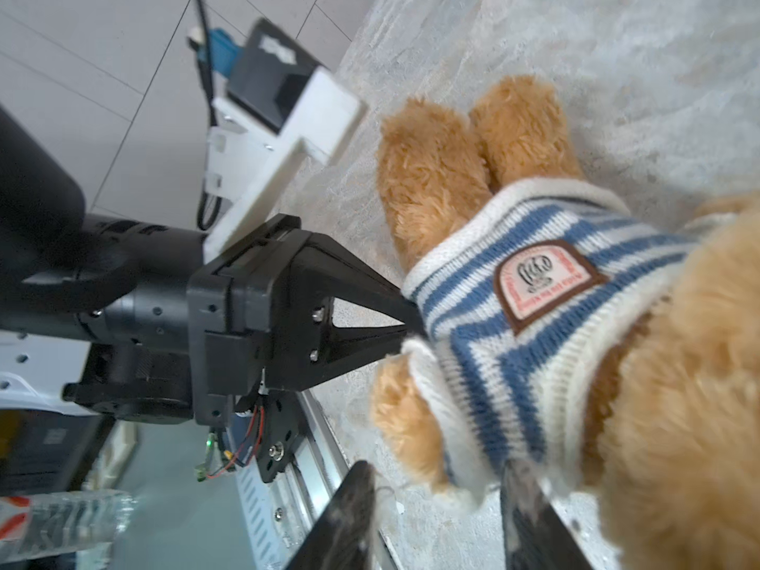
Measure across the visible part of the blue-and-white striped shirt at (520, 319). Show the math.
Actual span ≈ 12.6 cm
Edge pixels: (448, 472), (586, 183)
Span in the image = sqrt((586 - 448)^2 + (472 - 183)^2) = 320 px
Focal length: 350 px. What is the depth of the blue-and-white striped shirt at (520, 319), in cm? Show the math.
Distance from the camera = focal length * actual span / span in the image = 350 * 12.6 / 320 = 13.8 cm
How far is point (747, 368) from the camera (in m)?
0.078
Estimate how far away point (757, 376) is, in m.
0.077
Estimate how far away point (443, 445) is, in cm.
11.8
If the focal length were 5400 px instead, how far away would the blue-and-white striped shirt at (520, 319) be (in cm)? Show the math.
Distance from the camera = focal length * actual span / span in the image = 5400 * 12.6 / 320 = 212.6 cm
